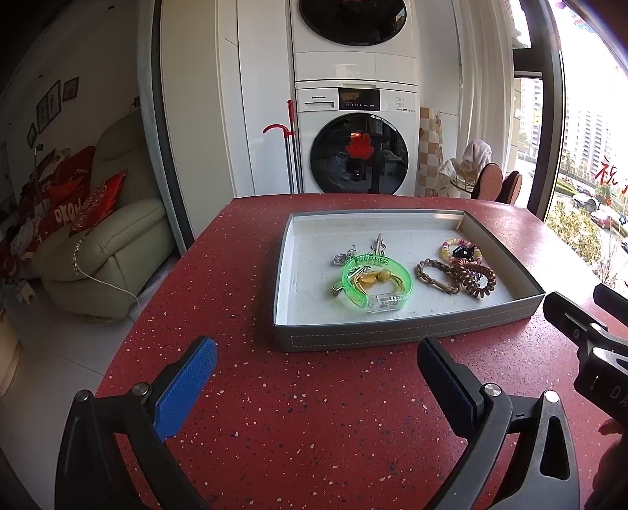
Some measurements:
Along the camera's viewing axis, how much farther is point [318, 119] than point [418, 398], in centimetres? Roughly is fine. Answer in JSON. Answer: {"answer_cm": 84}
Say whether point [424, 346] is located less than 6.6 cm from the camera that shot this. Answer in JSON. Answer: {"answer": false}
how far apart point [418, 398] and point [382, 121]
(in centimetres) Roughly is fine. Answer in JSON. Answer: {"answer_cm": 118}
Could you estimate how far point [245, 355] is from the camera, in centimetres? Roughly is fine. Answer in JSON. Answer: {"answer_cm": 20}
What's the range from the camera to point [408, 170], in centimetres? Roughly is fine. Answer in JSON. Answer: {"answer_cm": 115}
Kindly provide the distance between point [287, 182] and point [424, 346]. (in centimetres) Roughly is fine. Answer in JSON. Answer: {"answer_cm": 124}
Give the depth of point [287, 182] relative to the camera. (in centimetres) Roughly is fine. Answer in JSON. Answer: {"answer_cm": 122}
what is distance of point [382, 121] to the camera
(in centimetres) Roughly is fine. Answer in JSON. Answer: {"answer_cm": 99}
